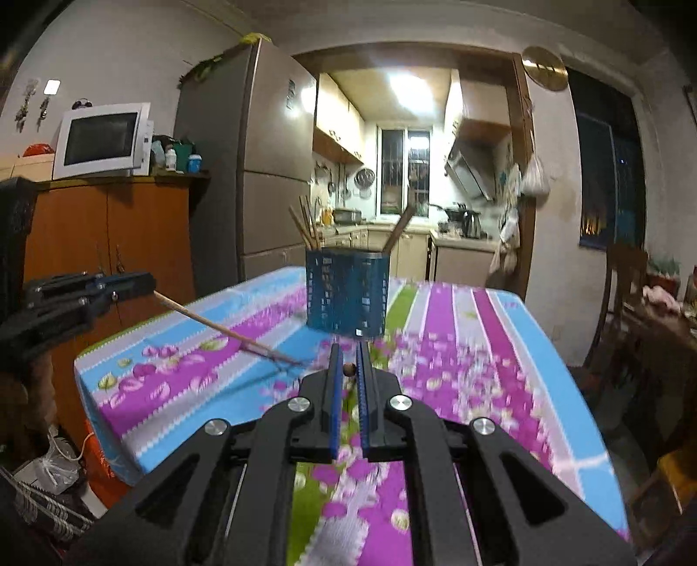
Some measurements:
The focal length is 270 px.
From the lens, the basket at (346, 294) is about 0.427 m away.
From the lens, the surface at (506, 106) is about 1.318 m away.
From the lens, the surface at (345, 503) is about 0.159 m away.
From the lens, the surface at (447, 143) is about 2.495 m away.
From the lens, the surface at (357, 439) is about 0.232 m away.
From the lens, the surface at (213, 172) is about 1.009 m away.
